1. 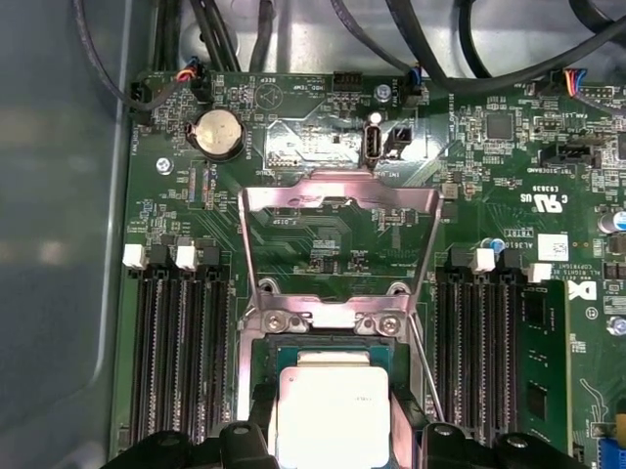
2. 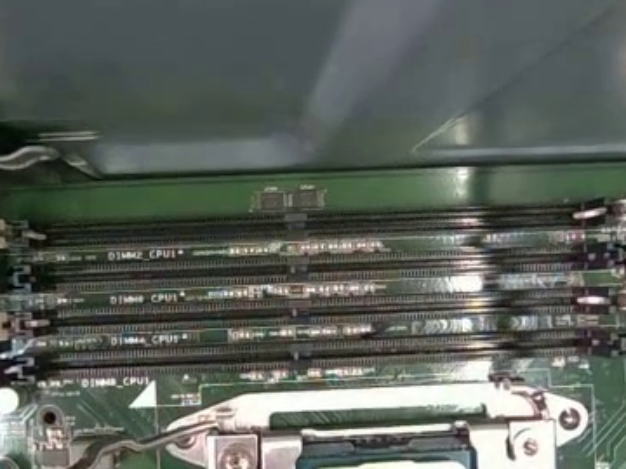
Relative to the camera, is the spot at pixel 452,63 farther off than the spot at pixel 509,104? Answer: no
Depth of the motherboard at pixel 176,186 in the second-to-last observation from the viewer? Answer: 0.168 metres
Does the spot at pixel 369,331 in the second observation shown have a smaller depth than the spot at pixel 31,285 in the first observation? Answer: no
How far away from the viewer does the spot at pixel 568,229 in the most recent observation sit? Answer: 0.175 metres
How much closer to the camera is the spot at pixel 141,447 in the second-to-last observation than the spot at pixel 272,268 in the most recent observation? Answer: 0.071 metres
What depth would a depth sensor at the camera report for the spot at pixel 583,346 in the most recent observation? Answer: 0.173 metres
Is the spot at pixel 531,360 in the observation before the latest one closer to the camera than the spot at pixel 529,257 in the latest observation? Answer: yes
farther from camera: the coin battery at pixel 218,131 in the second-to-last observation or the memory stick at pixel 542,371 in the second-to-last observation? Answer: the coin battery
